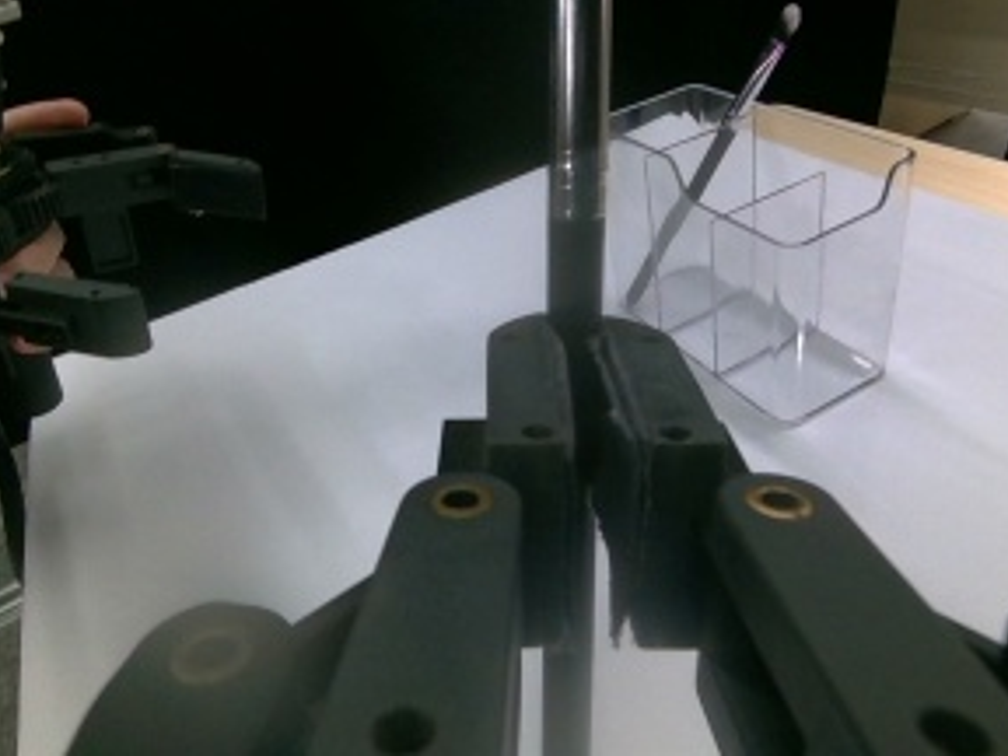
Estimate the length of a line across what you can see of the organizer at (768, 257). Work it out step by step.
Real size ~ 11.8 cm
Edge pixels: (726, 384), (769, 108)
Size in the image = sqrt((769 - 726)**2 + (384 - 108)**2) = 279 px
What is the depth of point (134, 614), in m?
0.29
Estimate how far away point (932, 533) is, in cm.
25.5
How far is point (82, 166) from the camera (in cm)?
28.8
